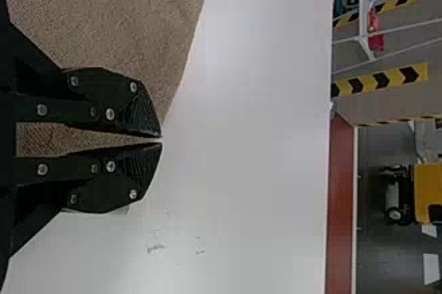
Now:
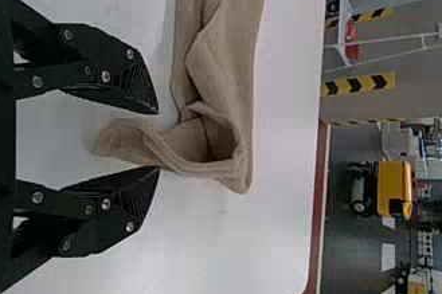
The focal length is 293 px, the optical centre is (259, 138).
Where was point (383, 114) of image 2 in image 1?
[416, 109]
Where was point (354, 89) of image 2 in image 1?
[380, 85]
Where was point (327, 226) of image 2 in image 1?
[360, 236]
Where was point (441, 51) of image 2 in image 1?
out of view
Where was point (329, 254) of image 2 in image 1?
[364, 267]
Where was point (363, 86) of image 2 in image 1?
[391, 81]
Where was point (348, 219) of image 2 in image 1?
[383, 228]
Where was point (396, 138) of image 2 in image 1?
[433, 139]
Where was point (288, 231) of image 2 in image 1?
[287, 263]
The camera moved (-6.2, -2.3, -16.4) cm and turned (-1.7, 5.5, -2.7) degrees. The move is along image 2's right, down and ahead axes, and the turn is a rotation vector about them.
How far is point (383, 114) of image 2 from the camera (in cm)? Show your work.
Match in image 1: (416, 109)
Lens distortion: small
With the camera's turn undone = (416, 109) rotated by (1.7, -5.5, 2.7) degrees = (383, 108)
Shift in y = 108 − 114 = -6 px, too small to triangulate
Depth ≈ 275.2 cm
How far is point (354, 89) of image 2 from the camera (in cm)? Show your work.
Match in image 1: (380, 85)
Lens distortion: small
With the camera's turn undone = (380, 85) rotated by (1.7, -5.5, 2.7) degrees = (351, 83)
Shift in y = 83 − 89 = -6 px, too small to triangulate
Depth ≈ 235.3 cm
